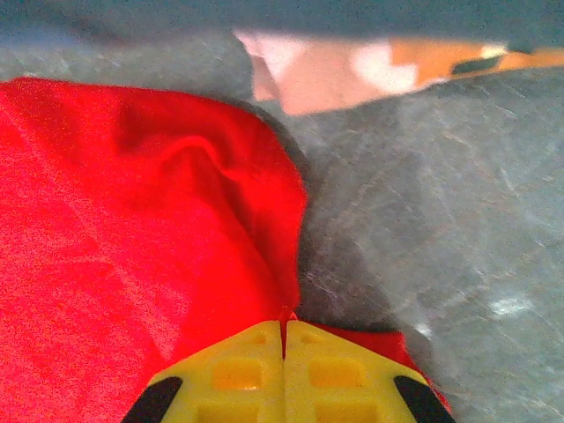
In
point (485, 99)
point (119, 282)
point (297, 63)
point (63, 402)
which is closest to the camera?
point (297, 63)

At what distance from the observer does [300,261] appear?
0.168 m

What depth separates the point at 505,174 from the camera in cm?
13.7

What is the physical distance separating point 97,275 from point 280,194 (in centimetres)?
12.0

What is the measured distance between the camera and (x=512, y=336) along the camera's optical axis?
15.6 cm

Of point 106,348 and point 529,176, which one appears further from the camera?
point 106,348

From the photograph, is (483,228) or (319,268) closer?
(483,228)

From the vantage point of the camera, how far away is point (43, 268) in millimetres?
197

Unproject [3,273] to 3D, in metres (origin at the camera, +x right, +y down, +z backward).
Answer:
(-0.166, 0.038, -0.201)

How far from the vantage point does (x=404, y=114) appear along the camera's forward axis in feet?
0.455

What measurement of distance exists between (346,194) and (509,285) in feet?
0.269

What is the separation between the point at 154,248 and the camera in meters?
0.159

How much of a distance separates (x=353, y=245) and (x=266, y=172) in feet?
0.172

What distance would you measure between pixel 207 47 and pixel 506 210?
143mm

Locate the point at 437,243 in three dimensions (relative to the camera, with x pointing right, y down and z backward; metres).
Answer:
(0.067, 0.015, -0.151)

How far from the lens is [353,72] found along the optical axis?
0.100m

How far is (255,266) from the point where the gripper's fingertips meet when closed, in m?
0.065

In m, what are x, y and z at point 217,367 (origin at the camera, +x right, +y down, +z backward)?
(-0.014, 0.032, -0.070)

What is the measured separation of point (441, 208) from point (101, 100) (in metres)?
0.154

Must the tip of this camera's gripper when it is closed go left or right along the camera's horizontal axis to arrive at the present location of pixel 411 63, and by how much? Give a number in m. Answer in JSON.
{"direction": "right", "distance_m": 0.035}

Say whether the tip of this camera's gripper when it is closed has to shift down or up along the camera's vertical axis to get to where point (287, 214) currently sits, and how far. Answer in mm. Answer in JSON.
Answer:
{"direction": "up", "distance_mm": 33}

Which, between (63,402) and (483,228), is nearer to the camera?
(483,228)

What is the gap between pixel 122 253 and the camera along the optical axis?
0.161 m

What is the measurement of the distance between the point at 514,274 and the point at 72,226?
0.716 ft

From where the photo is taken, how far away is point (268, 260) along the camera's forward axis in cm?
15.9

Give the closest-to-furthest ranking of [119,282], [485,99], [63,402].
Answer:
[485,99]
[119,282]
[63,402]

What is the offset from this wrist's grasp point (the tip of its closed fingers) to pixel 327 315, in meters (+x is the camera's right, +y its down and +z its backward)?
(0.021, 0.018, -0.079)
